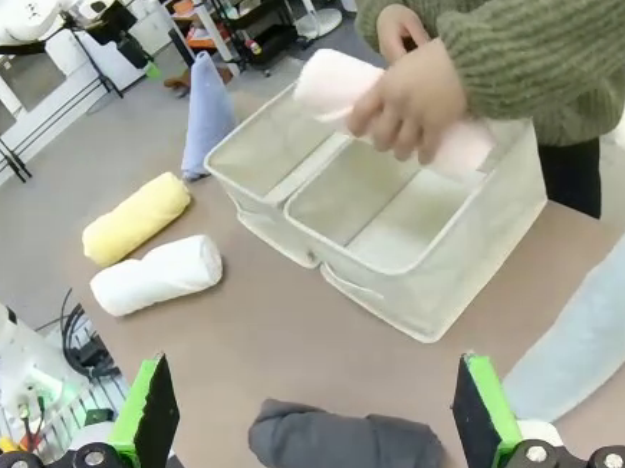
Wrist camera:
Along the camera's viewing axis, the spot at pixel (167, 266) is 78 centimetres out.
In the depth comparison of the spot at pixel (26, 289) and the spot at pixel (344, 190), the closer one is the spot at pixel (344, 190).
From the viewpoint of this photo, the spot at pixel (476, 302) is 62 centimetres away.
In the comparison between the spot at pixel (38, 118) and the spot at pixel (420, 440), the closer to the camera is the spot at pixel (420, 440).
Taking depth into account, the spot at pixel (38, 118) and the spot at pixel (344, 190) are 415 centimetres apart.
Seen from the camera, the spot at pixel (101, 317) lies at a depth of 88 centimetres.
